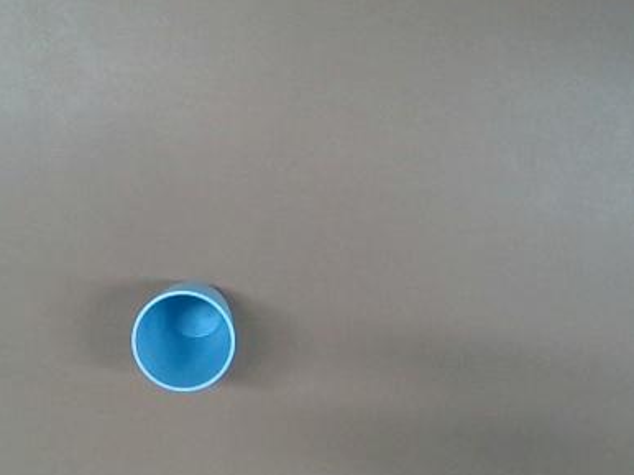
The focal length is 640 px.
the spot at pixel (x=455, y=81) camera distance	57.0 cm
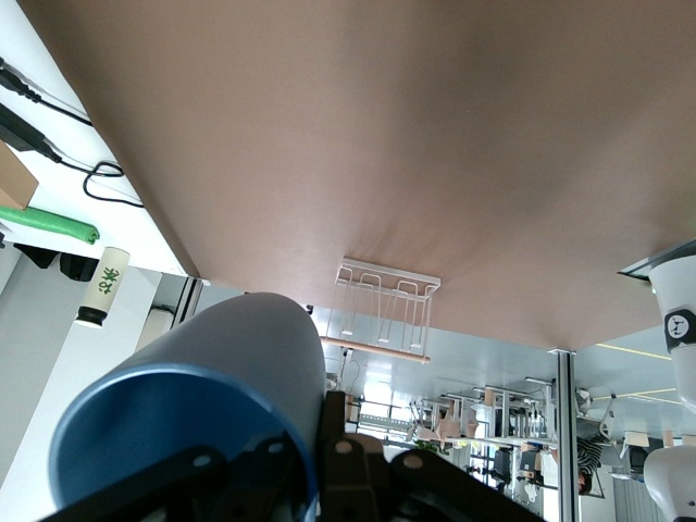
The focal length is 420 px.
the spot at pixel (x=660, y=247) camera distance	69.0 cm
